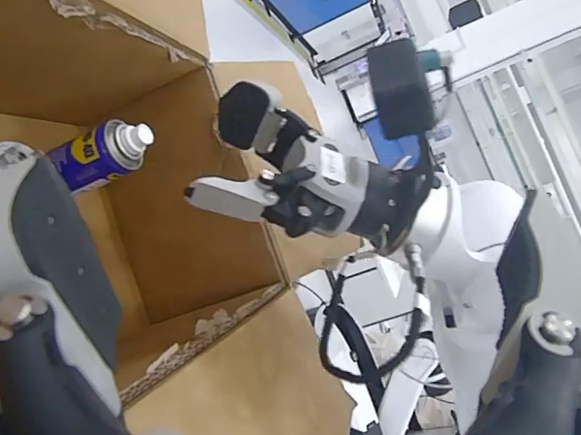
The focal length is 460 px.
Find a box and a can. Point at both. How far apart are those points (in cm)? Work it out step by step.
Box: at (47, 1), depth ≈ 27.5 cm
Can: at (103, 154), depth ≈ 35.8 cm
Offset across the image ≈ 9.0 cm
Depth offset = 35.8 - 27.5 = 8.3 cm
Distance = √(offset across the image² + depth offset²) = √(9.0² + 8.3²) = 12.2 cm
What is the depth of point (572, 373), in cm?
7.1
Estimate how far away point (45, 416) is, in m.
0.07
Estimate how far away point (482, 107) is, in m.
6.60
